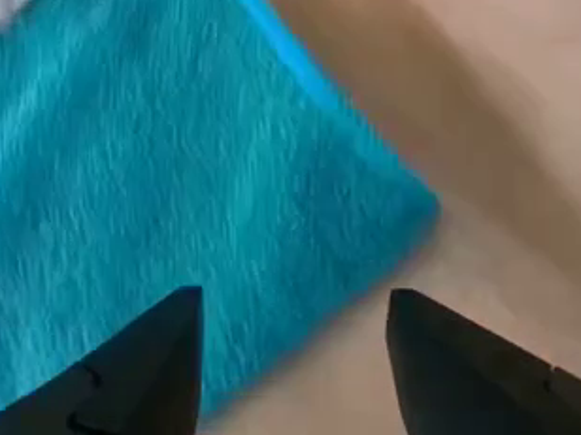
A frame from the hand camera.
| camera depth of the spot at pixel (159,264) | 6.5 inches |
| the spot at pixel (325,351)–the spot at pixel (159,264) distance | 2.1 inches |
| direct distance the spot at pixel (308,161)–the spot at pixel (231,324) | 1.8 inches |
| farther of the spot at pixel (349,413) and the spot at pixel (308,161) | the spot at pixel (308,161) |
